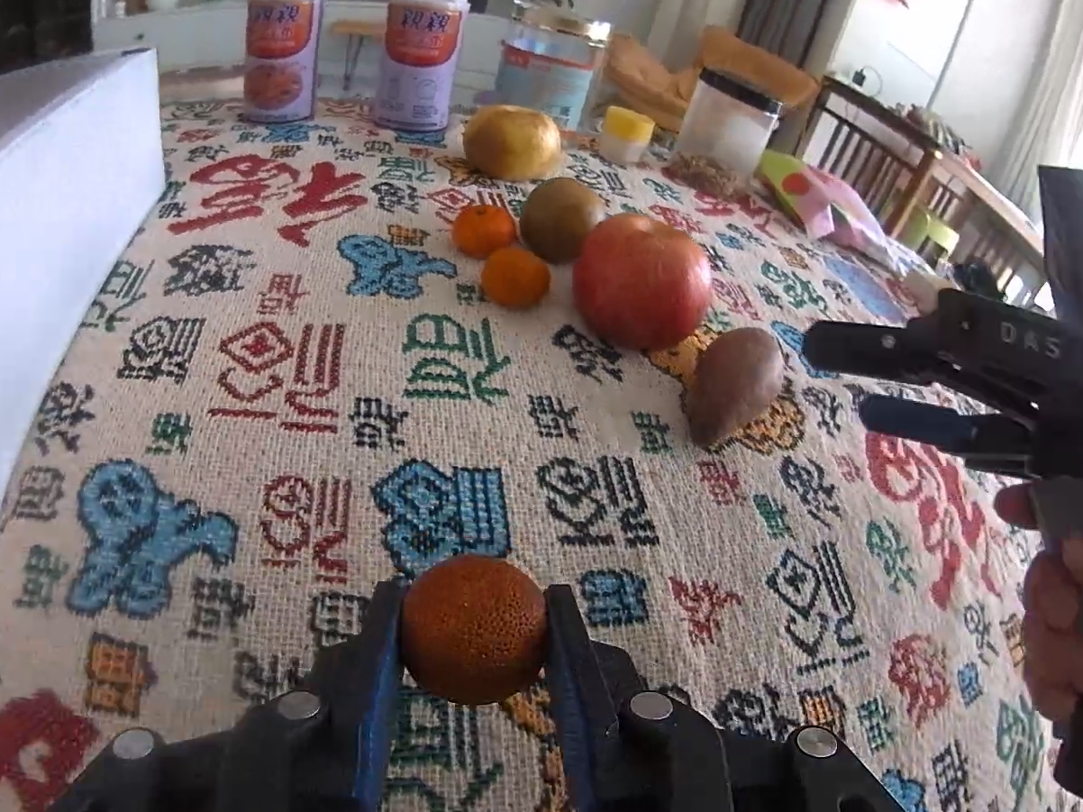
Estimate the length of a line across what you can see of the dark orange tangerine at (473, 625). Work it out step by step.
True span ≈ 3.0 cm
Opposite edges: (473, 554), (473, 707)
Span in pixels = 707 - 554 = 153 px
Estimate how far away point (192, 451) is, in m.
0.176
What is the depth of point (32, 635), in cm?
12.3
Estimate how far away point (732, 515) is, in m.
0.202
